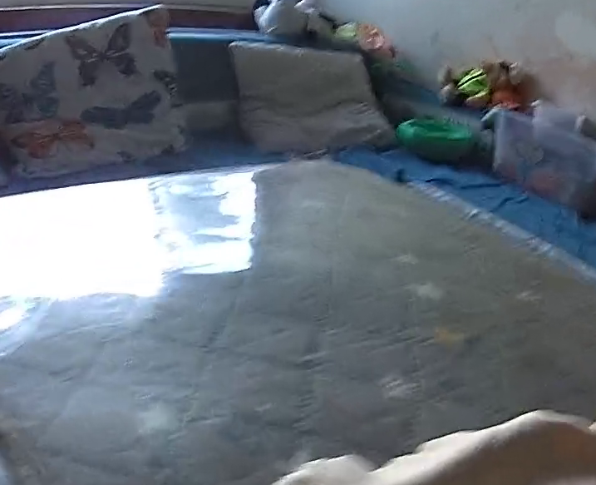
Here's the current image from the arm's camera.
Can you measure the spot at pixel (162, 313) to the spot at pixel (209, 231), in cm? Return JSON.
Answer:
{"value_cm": 13.4}
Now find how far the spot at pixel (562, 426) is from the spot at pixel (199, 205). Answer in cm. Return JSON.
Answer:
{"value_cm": 35.4}
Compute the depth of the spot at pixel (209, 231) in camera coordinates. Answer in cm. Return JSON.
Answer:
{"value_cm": 47.3}
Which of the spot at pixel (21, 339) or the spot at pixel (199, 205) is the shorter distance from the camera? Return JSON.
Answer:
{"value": "spot at pixel (21, 339)"}
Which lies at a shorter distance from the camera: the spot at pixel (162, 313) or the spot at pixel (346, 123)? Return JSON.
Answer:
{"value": "spot at pixel (162, 313)"}
